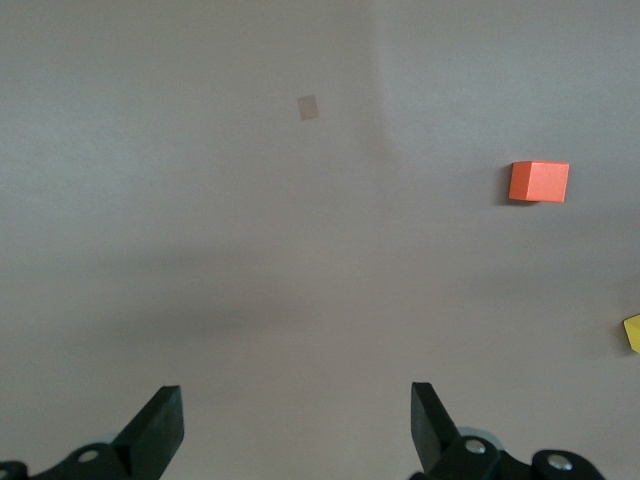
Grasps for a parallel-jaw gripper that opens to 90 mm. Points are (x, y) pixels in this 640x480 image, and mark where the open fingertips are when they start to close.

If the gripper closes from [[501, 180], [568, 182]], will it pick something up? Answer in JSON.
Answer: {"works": true}

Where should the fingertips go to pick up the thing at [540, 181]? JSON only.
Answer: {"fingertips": [[524, 154], [541, 209]]}

